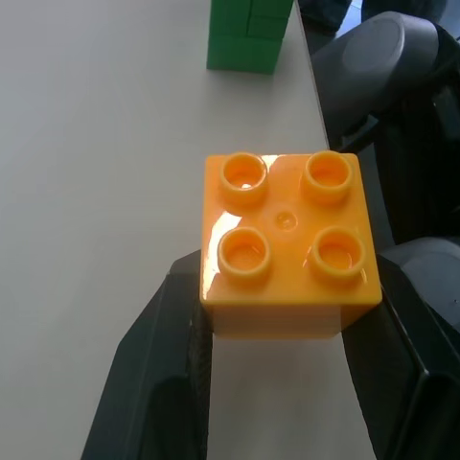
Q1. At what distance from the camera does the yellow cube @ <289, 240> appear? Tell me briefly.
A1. Its depth is about 7.4 cm.

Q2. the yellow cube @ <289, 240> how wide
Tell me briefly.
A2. It measures about 3.4 cm.

